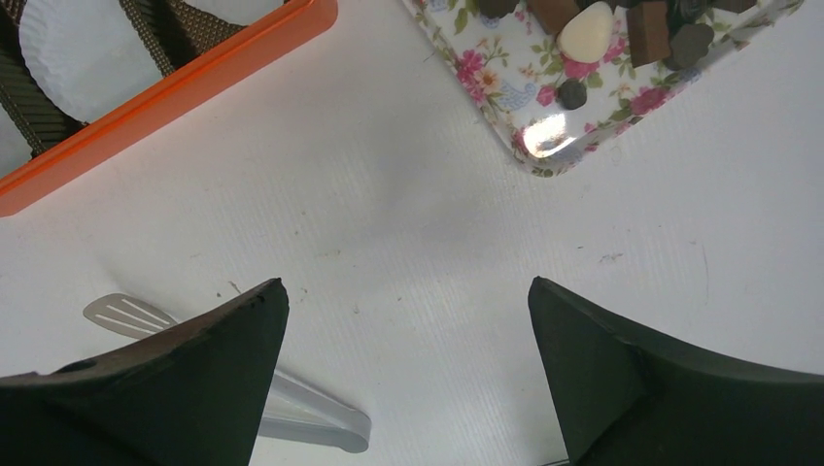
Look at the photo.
L/R of the chocolate seen at (x=585, y=29) w.r.t. gripper ... Right.
lateral correction for the floral tray seen at (x=544, y=107) ... Right.
the floral tray seen at (x=544, y=107) range from camera ... 0.287m.
